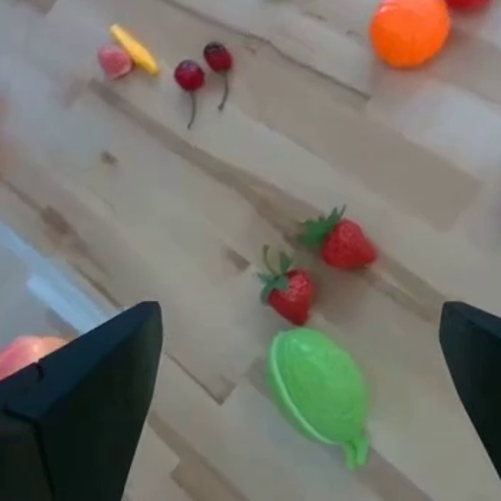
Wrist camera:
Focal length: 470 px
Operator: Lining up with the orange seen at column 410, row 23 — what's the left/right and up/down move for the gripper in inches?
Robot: 3.1 right / 3.3 up
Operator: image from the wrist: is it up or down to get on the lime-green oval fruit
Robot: down
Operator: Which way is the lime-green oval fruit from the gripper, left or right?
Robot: right
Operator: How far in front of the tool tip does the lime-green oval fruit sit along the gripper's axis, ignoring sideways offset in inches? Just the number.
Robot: 4.5
